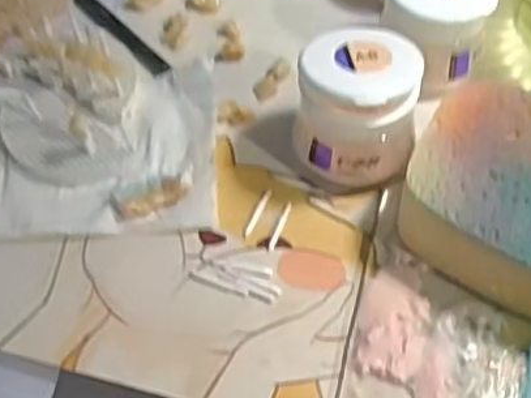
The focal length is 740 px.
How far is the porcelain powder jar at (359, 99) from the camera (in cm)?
31.9
